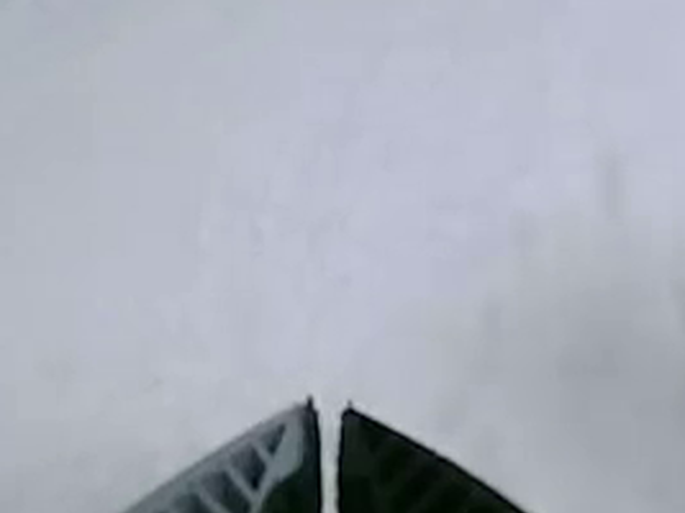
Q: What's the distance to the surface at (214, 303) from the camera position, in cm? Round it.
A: approx. 25 cm
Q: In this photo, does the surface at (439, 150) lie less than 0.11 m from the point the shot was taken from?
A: no
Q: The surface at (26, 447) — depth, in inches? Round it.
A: approx. 10 in
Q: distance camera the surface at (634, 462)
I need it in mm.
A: approx. 209 mm
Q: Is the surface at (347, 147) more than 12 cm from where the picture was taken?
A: yes
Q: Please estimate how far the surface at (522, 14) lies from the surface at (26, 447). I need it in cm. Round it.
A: approx. 15 cm
